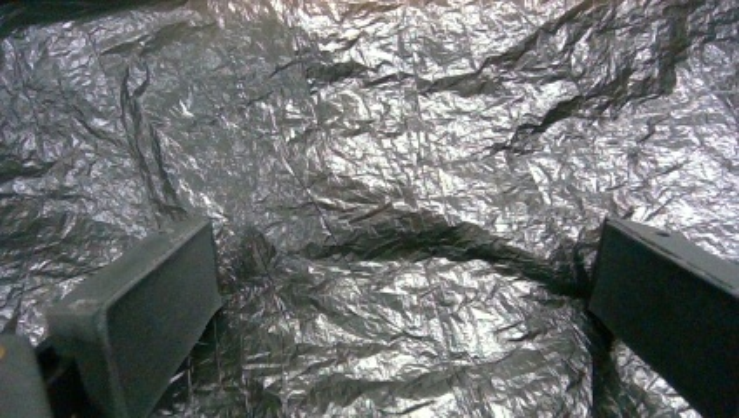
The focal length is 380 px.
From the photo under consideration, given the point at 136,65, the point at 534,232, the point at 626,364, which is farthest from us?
the point at 136,65

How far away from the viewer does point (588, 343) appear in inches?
3.49

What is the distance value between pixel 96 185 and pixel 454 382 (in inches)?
4.59

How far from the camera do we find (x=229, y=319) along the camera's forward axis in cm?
9.0

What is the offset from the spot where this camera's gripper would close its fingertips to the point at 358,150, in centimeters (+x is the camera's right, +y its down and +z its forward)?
(-1.2, -2.4, 0.5)

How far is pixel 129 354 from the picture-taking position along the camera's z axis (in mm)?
58

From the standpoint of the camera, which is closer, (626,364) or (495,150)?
(626,364)

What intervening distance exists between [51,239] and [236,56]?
0.08m

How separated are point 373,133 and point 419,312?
0.187 feet

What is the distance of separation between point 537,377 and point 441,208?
0.164 ft

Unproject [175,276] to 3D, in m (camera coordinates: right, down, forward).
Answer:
(-0.035, 0.012, 0.069)

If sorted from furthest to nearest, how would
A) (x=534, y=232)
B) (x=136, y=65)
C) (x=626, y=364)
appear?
(x=136, y=65), (x=534, y=232), (x=626, y=364)

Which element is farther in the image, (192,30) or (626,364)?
(192,30)

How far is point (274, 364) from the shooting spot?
97 millimetres

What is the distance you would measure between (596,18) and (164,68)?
0.523 ft

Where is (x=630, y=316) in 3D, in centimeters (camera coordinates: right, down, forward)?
(5.3, 2.2, 7.7)

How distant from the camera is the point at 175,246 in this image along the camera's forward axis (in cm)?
7.0

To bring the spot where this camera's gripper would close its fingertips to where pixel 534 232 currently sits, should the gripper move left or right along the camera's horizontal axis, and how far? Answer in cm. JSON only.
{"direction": "right", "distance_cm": 3.7}

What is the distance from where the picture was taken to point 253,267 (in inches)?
4.15

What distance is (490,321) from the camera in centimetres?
9.8

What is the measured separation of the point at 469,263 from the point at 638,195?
56mm

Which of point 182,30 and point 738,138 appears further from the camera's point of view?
point 182,30

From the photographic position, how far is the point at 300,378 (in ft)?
0.31

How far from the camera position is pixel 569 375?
9.6cm

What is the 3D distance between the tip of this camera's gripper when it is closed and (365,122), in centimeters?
3.7

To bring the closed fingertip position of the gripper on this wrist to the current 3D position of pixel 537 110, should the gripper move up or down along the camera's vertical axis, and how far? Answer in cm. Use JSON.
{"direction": "up", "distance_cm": 3.9}

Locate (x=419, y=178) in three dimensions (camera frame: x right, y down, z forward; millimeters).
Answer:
(15, -9, 114)
